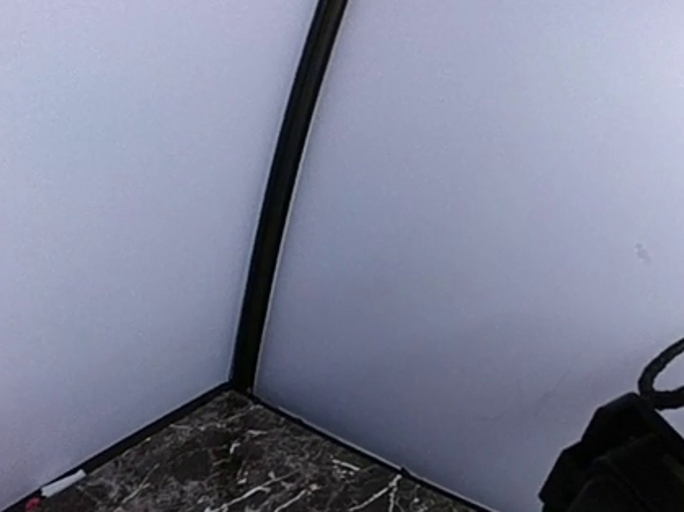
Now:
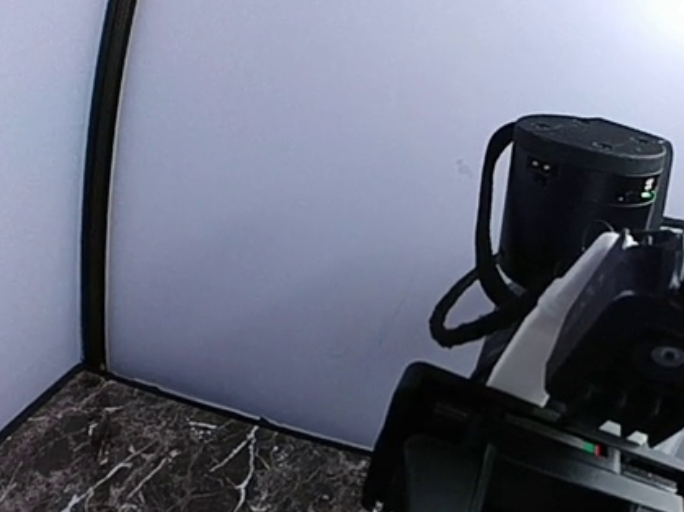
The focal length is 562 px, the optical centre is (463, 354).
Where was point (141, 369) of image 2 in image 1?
[288, 399]
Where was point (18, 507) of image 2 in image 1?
[148, 507]
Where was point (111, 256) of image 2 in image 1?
[278, 286]
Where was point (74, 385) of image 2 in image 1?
[220, 402]
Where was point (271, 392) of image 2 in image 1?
[418, 444]
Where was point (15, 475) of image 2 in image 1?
[149, 475]
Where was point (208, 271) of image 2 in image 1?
[374, 317]
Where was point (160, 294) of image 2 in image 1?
[322, 331]
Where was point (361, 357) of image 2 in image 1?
[515, 425]
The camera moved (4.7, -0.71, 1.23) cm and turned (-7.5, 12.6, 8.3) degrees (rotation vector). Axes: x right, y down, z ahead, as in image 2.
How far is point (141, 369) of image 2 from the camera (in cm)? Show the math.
Same point in image 1: (288, 399)
Lens distortion: too large to triangulate
Depth by eye ≈ 79.3 cm
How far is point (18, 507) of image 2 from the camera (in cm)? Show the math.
Same point in image 1: (148, 507)
Lens distortion: too large to triangulate
Depth by eye ≈ 46.5 cm
